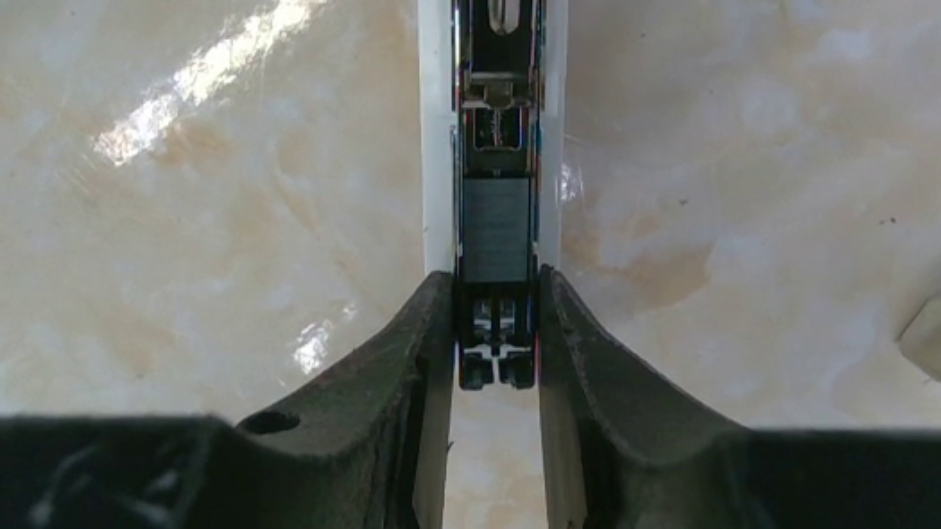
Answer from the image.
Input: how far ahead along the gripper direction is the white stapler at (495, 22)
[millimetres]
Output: 12
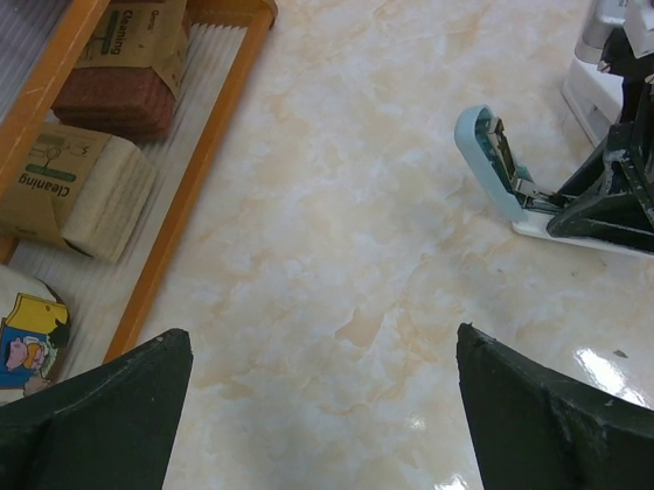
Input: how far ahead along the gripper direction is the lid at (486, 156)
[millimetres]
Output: 170
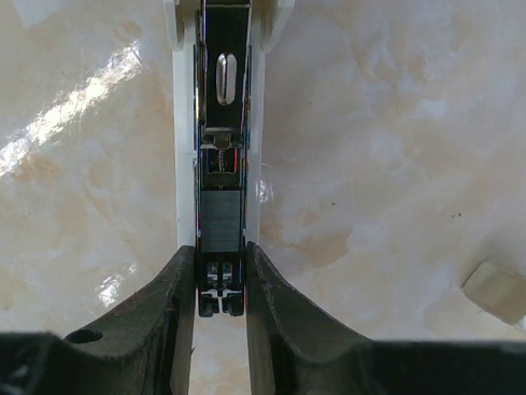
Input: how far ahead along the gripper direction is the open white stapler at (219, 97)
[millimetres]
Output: 12
